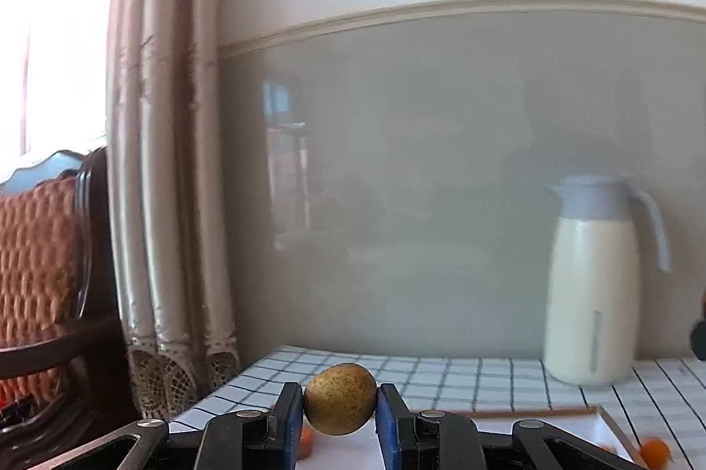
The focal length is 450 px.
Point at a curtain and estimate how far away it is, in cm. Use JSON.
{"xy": [166, 171], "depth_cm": 67.5}
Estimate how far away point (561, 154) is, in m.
0.592
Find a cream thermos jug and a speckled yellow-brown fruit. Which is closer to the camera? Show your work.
Cream thermos jug: pixel (591, 285), depth ≈ 49.8 cm
Speckled yellow-brown fruit: pixel (340, 397), depth ≈ 14.0 cm
Compare the depths: 14.0 < 49.8
Closer to the camera: speckled yellow-brown fruit
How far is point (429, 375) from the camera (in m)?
0.618
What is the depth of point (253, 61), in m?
0.739
